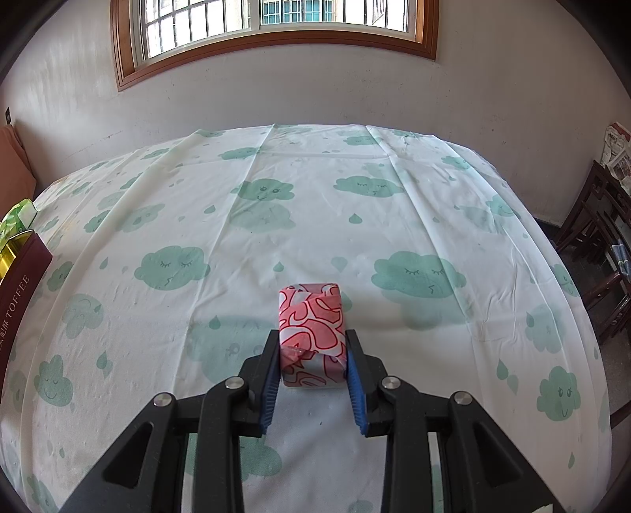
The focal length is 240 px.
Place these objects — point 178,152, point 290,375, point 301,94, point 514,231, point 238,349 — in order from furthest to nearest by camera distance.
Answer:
point 301,94 > point 178,152 > point 514,231 > point 238,349 > point 290,375

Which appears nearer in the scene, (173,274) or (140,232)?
(173,274)

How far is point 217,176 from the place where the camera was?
0.259 meters

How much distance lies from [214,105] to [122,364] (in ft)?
3.758

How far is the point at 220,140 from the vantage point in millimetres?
356

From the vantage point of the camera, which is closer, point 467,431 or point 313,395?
point 467,431

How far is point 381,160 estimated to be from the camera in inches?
11.12

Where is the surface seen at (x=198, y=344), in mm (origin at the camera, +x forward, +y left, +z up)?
(127, 66, -42)

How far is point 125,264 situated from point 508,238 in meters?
0.372

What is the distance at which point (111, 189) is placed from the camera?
278 millimetres

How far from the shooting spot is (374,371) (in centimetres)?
8.4

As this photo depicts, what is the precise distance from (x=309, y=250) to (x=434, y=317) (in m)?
0.098

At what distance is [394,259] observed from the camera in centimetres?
16.9

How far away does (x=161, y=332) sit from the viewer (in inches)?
5.14

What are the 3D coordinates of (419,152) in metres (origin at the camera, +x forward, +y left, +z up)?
(0.314, -0.167, 0.186)

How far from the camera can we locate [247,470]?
0.276 ft

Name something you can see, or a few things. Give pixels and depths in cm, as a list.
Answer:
- pink-and-white wrapped block (312, 328): 10.7 cm

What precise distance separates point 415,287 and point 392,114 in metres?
1.032
